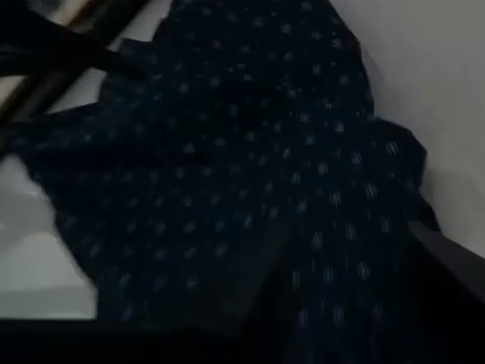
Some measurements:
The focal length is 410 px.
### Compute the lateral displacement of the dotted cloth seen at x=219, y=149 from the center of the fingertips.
2.2 inches left or so.

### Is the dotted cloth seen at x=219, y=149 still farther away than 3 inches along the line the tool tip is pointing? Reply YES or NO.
YES

